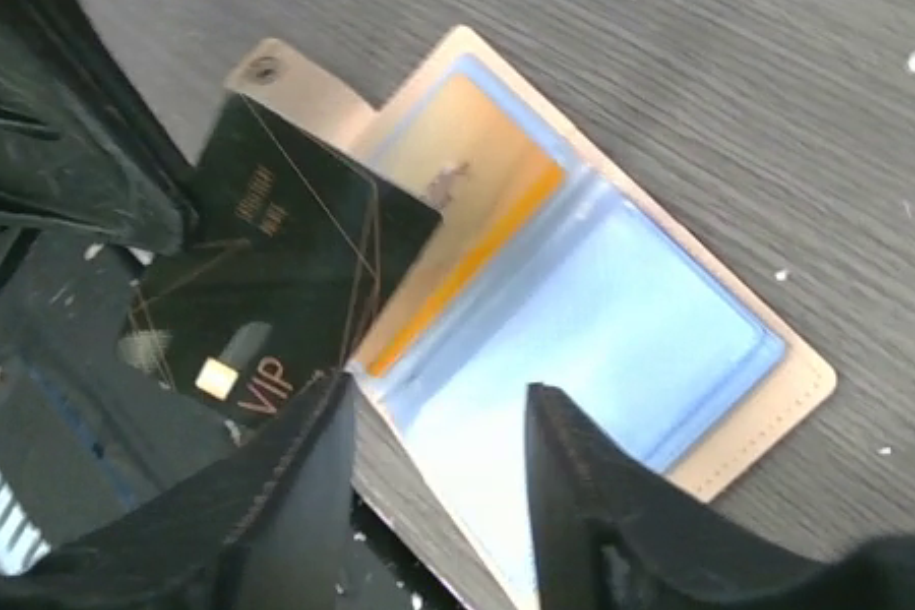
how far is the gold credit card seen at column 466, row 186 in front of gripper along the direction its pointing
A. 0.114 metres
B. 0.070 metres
A.
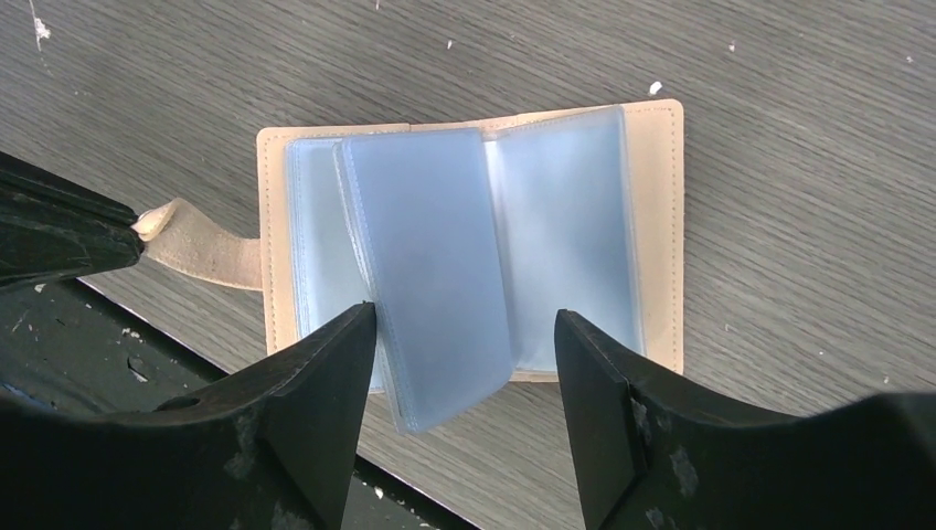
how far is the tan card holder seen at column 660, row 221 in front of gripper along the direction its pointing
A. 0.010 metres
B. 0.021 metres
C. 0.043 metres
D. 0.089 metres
C.
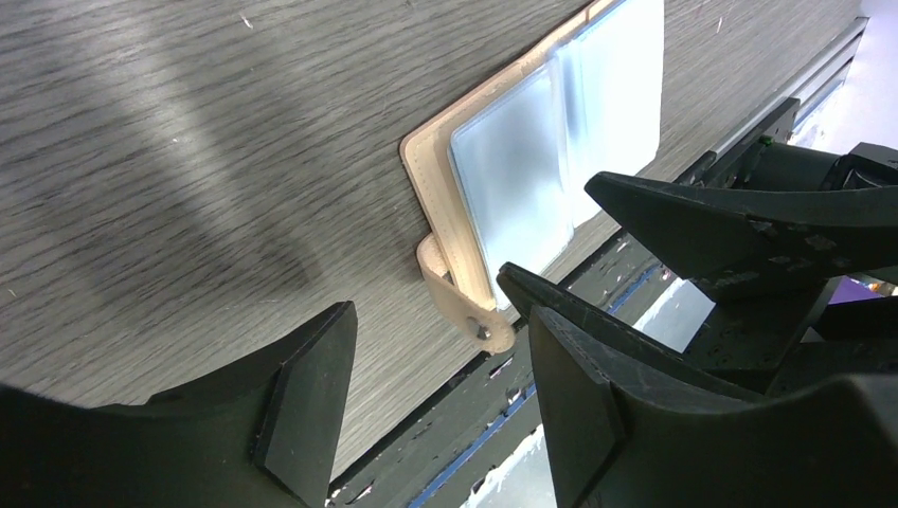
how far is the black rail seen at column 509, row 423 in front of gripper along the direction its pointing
0.023 metres
